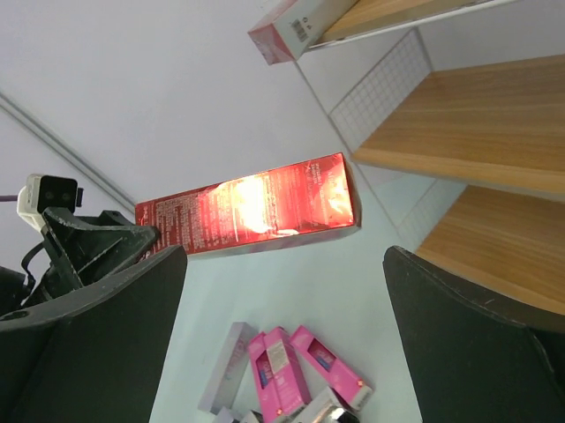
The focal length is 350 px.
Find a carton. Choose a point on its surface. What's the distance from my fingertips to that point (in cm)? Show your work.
Where the fingertips would meet: at (283, 252), depth ≈ 14.9 cm
Carton: at (256, 207), depth ≈ 27.6 cm
Forward = object depth − fingertip depth = 27.6 − 14.9 = 12.7 cm
Right of the fingertips ≈ -2.3 cm
Down from the fingertips ≈ -2.2 cm
Distance = √(forward² + right² + down²) = √(12.7² + (-2.3)² + (-2.2)²) = 13.1 cm
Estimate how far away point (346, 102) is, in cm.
46.4
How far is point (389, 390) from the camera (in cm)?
48.2
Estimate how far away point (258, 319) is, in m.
0.737
